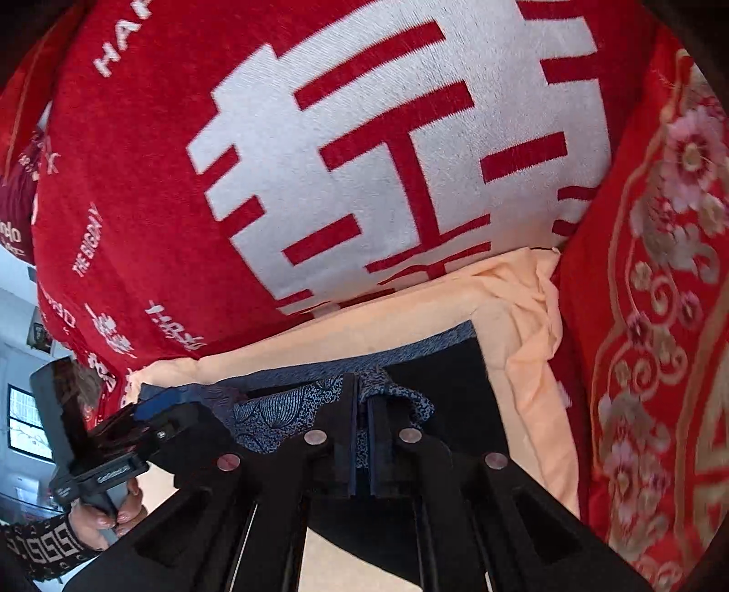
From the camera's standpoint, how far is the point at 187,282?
0.29 metres

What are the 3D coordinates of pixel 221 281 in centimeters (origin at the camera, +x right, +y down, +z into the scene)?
(-15.0, -2.9, 28.0)

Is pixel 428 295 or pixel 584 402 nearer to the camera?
pixel 584 402

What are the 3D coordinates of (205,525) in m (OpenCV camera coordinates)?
(-0.039, 0.056, 0.047)

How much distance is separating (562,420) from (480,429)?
0.07 meters

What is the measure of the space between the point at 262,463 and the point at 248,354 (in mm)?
318

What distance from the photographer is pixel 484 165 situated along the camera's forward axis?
17.2cm

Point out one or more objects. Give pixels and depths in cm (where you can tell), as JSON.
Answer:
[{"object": "embroidered red pillow", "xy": [661, 273]}, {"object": "big red pillow", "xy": [364, 150]}, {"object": "peach cushion", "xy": [524, 319], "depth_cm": 22.9}, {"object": "pants", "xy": [438, 378], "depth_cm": 24.4}]

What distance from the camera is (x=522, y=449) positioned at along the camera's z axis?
0.18 metres

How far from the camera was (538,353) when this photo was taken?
8.17 inches

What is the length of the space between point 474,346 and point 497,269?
0.253ft

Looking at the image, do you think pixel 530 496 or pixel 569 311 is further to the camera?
pixel 569 311

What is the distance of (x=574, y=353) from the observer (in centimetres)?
18.7

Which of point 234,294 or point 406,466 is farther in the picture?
point 234,294

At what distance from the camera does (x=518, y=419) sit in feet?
0.65

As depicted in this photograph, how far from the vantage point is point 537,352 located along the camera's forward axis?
0.21 meters

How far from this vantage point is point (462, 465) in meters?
0.07

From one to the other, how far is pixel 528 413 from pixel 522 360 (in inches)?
1.86
